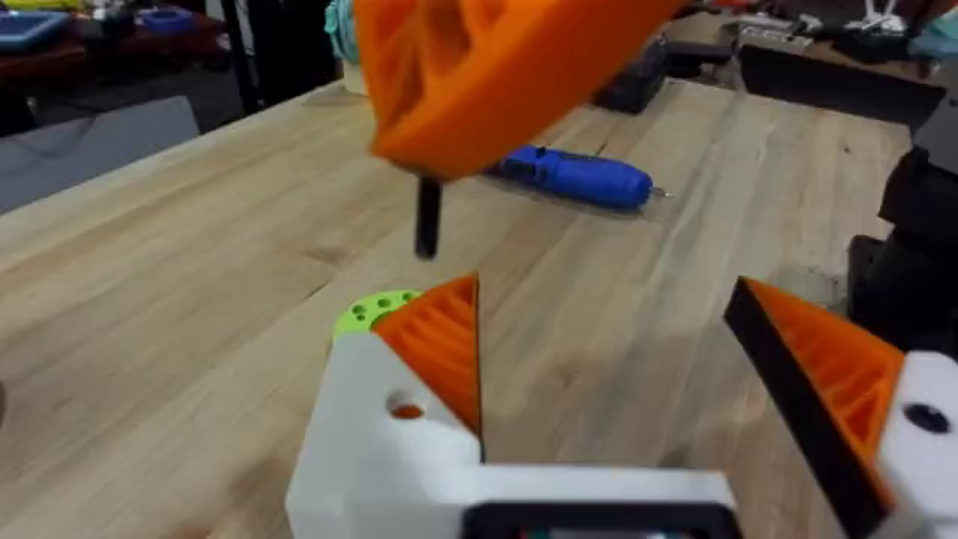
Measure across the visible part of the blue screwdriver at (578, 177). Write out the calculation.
Physical size ≈ 4.5 cm
Opposite edges: (573, 200), (584, 156)
Size in pixels = √((584 - 573)² + (200 - 156)²) = 45 px
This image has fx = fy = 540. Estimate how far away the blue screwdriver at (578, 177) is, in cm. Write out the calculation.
Depth = focal length · physical size / size in pixels = 540 · 4.5 / 45 = 54.0 cm
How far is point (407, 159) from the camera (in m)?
0.085
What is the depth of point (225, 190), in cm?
56.2
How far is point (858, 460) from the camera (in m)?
0.109
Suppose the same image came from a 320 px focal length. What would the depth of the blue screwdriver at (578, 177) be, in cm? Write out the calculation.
Depth = focal length · physical size / size in pixels = 320 · 4.5 / 45 = 32.0 cm
